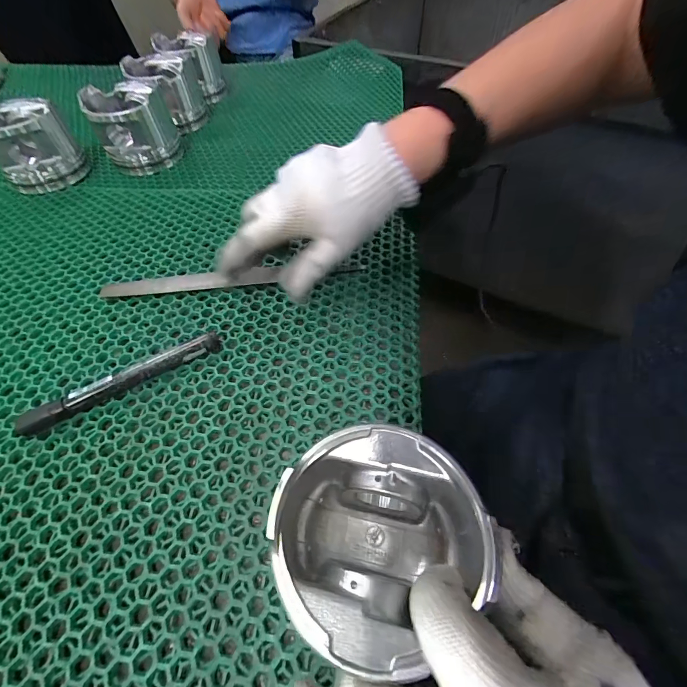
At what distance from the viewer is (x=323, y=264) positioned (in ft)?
0.828

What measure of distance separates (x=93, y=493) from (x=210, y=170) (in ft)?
1.256

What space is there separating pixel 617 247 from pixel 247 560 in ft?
2.728

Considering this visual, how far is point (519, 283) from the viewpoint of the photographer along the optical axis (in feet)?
2.818

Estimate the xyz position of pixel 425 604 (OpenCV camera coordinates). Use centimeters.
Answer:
(3.0, 9.6, 13.5)

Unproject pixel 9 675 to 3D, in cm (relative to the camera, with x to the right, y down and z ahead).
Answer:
(-17.2, 17.0, 18.3)

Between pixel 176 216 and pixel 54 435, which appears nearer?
pixel 54 435

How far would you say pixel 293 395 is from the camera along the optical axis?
0.875ft

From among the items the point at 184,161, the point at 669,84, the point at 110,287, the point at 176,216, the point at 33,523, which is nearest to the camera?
the point at 33,523

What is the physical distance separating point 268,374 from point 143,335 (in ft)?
0.387

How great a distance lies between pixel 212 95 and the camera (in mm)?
546

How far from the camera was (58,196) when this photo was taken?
0.410 m

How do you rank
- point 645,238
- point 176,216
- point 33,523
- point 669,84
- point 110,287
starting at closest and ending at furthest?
point 33,523, point 669,84, point 110,287, point 176,216, point 645,238

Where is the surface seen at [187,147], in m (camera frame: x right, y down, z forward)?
(-0.220, -0.275, 0.475)

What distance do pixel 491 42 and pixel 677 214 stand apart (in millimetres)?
738

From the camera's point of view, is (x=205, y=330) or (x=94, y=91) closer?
(x=205, y=330)

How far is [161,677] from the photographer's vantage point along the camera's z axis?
18.3 centimetres

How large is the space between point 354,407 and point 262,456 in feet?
0.240

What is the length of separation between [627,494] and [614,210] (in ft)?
2.110

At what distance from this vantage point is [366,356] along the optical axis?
0.284 metres

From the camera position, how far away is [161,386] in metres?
0.271

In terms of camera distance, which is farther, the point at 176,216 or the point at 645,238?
the point at 645,238

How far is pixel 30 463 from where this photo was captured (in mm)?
241
